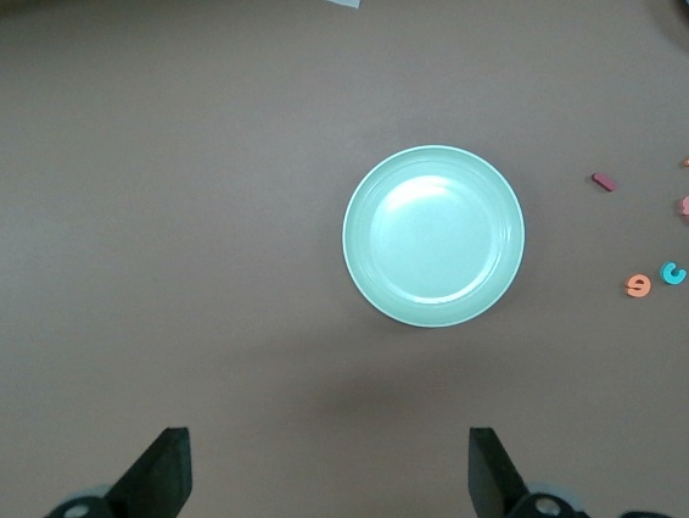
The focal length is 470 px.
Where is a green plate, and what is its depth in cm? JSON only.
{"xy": [433, 223], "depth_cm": 52.9}
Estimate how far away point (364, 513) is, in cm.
56.1
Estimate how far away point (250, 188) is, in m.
0.539
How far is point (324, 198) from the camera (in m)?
0.537
